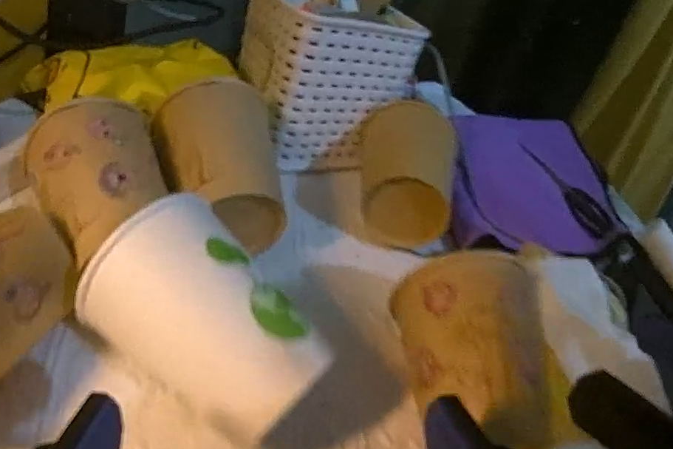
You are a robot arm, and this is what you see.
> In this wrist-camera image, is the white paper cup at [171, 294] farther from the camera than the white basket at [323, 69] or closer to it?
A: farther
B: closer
B
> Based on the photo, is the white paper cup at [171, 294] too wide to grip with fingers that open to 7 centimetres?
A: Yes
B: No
B
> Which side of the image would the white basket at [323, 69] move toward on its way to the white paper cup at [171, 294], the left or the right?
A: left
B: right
A
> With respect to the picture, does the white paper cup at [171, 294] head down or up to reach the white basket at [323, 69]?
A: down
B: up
B
